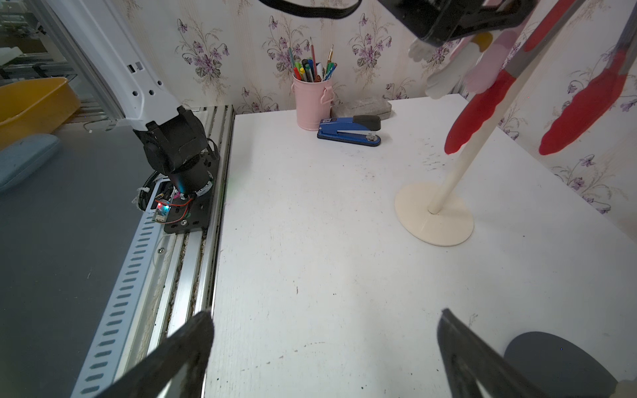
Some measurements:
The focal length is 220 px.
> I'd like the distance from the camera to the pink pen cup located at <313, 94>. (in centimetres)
The camera is 51.6cm from the pink pen cup located at <313, 94>.
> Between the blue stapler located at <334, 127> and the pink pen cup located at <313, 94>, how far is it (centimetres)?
roughly 8.6cm
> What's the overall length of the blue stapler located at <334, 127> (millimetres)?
I'd say 140mm.
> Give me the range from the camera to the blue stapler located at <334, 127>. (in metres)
I'd say 0.540m.
